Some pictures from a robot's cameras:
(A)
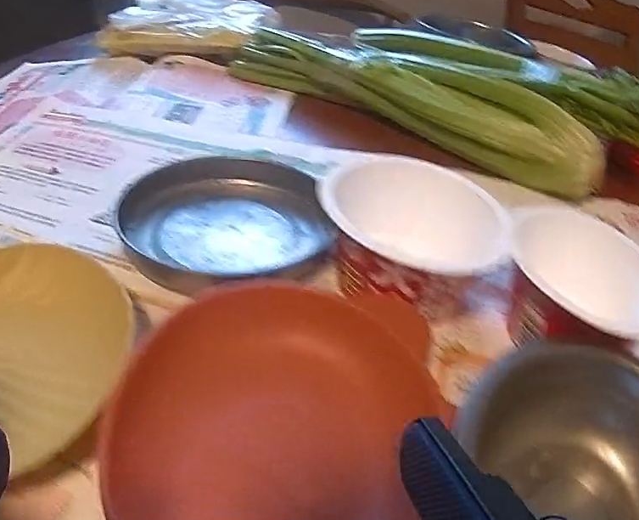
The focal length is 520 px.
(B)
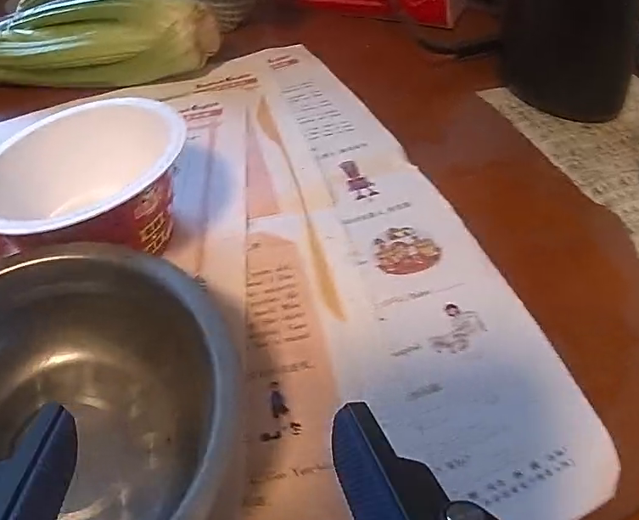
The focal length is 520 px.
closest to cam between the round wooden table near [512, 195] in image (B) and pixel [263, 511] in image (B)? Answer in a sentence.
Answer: Out of the round wooden table near [512, 195] in image (B) and pixel [263, 511] in image (B), closest to the camera is pixel [263, 511] in image (B).
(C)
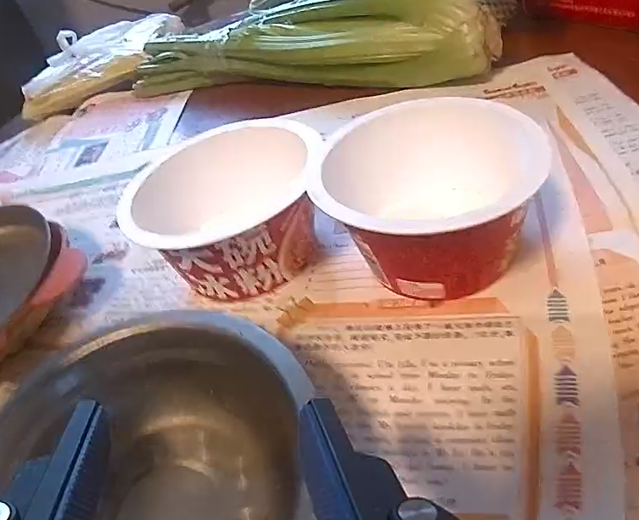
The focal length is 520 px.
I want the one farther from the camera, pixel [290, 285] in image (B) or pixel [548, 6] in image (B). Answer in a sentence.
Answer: Comparing pixel [548, 6] in image (B) and pixel [290, 285] in image (B), the more distant object is pixel [548, 6] in image (B).
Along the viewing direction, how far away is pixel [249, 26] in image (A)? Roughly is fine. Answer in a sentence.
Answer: Pixel [249, 26] in image (A) lies at roughly 0.61 m from the camera.
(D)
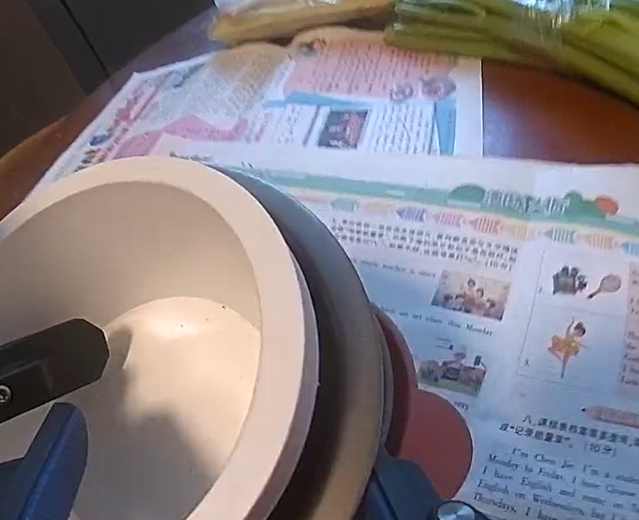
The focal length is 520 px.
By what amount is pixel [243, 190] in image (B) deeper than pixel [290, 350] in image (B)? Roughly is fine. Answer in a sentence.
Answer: The depth of pixel [243, 190] in image (B) exceeds that of pixel [290, 350] in image (B) by 0.07 m.
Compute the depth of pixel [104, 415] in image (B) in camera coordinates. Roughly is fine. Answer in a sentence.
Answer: Pixel [104, 415] in image (B) appears at a camera distance of 0.18 m.
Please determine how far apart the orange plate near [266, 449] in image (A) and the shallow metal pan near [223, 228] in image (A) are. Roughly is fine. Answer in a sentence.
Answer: A straight line from the orange plate near [266, 449] in image (A) to the shallow metal pan near [223, 228] in image (A) would be 0.16 m long.
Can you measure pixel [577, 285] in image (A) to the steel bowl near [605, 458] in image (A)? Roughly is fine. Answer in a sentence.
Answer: A string stretched from pixel [577, 285] in image (A) to the steel bowl near [605, 458] in image (A) would measure 0.12 m.
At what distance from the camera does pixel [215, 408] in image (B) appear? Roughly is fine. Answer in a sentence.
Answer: The range from the camera to pixel [215, 408] in image (B) is 0.14 m.
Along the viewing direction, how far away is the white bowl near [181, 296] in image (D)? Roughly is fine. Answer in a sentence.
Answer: In camera coordinates, the white bowl near [181, 296] in image (D) has a depth of 0.15 m.
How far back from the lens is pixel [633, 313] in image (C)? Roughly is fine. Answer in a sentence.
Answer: The image puts pixel [633, 313] in image (C) at a depth of 0.19 m.
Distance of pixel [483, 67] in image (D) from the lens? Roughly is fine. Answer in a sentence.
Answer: From the lens, pixel [483, 67] in image (D) is about 0.36 m away.
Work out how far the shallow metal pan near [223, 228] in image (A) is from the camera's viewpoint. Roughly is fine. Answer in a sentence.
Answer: The shallow metal pan near [223, 228] in image (A) is at a depth of 0.33 m.
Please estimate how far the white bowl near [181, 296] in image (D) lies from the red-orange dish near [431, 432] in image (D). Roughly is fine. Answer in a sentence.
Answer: As the crow flies, the white bowl near [181, 296] in image (D) to the red-orange dish near [431, 432] in image (D) is 0.09 m.
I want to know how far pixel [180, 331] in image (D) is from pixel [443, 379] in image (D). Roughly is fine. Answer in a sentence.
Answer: Going straight from pixel [180, 331] in image (D) to pixel [443, 379] in image (D) covers 0.11 m.
